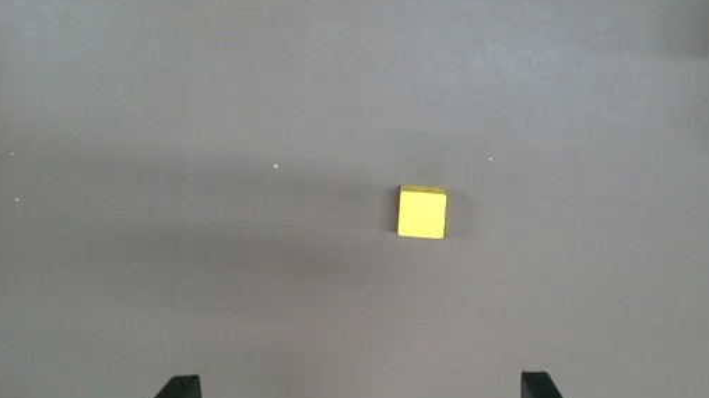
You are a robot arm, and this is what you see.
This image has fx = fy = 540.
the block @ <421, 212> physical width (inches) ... 2.1
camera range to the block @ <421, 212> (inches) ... 23.0
